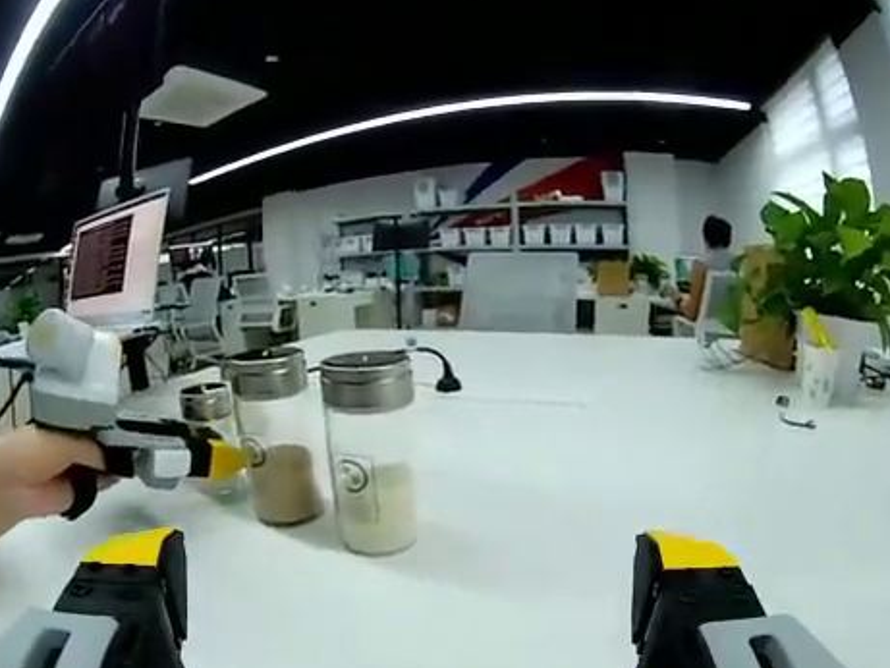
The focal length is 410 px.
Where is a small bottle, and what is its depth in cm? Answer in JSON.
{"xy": [367, 385], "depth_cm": 21.7}
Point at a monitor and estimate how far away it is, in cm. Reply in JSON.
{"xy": [114, 263], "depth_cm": 61.4}
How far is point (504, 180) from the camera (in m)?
4.967
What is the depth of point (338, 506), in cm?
24.1
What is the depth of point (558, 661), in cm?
14.0
